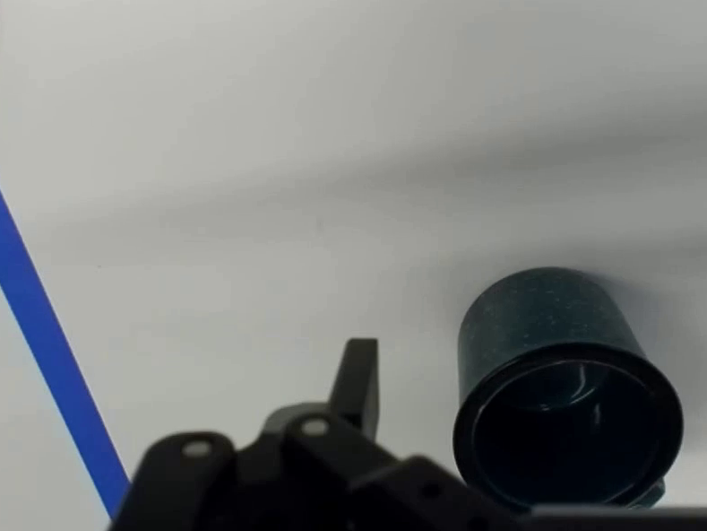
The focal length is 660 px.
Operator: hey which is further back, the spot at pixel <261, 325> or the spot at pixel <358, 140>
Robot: the spot at pixel <261, 325>
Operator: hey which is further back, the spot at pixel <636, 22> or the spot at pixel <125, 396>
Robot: the spot at pixel <125, 396>
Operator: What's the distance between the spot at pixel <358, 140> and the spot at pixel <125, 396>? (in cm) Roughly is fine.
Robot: 22 cm
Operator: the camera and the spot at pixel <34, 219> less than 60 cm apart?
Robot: yes
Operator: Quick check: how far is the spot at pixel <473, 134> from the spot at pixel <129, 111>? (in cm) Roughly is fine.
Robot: 17 cm
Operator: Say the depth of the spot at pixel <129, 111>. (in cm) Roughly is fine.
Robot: 34 cm
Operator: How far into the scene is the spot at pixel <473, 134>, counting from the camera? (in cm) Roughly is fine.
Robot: 33 cm
